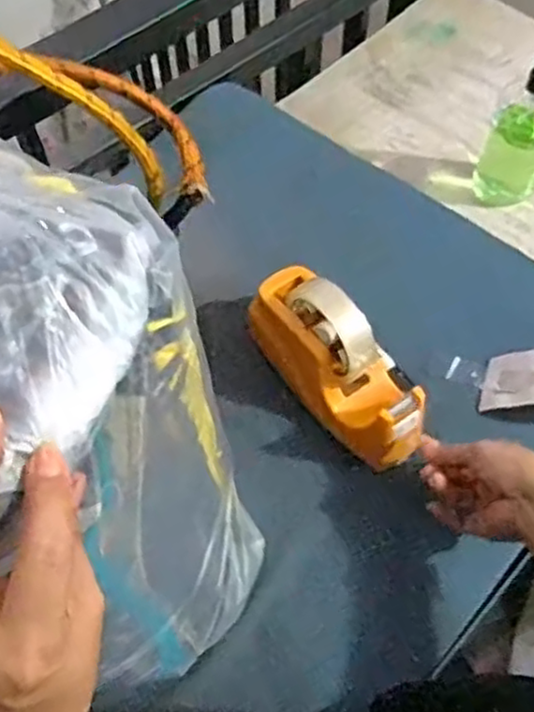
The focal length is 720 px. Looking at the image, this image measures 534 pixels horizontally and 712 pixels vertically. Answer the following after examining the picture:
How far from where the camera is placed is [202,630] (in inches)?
21.37

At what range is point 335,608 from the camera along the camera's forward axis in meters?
0.587

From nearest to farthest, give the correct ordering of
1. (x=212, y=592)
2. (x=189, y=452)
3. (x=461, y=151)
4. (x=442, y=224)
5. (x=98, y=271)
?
1. (x=98, y=271)
2. (x=189, y=452)
3. (x=212, y=592)
4. (x=442, y=224)
5. (x=461, y=151)

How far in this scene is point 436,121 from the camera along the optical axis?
962 millimetres

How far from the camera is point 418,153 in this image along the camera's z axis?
937mm

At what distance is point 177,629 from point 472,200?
61.7 cm

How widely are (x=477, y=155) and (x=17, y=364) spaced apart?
2.554 ft

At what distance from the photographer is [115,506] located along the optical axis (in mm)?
315

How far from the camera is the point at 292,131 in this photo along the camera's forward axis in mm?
832

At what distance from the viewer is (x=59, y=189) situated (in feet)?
1.065

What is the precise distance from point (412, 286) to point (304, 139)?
21.5 cm

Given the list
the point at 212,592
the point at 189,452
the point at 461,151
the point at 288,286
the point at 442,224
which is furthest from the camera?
the point at 461,151

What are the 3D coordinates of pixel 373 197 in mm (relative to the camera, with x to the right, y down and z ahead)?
(114, -174, 801)

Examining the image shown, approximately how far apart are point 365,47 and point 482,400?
1.927 ft

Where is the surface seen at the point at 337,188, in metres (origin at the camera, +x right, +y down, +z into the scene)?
(0.076, -0.186, 0.809)

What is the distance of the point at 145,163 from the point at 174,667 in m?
0.433

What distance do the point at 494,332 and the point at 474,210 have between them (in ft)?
0.646

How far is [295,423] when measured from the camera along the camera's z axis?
0.683 meters

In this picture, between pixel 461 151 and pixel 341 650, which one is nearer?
pixel 341 650

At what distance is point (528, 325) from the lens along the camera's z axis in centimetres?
72.1

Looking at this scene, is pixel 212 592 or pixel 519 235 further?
pixel 519 235

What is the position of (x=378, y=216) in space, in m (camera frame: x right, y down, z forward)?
(0.120, -0.151, 0.795)

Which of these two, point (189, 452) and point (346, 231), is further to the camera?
point (346, 231)
